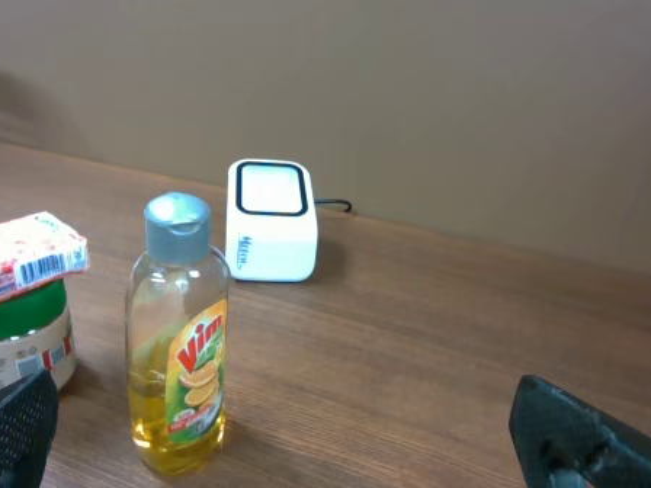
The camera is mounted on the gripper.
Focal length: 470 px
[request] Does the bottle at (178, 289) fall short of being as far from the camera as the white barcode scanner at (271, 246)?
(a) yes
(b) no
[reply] a
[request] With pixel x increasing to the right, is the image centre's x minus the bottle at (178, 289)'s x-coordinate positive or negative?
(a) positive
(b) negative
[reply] a
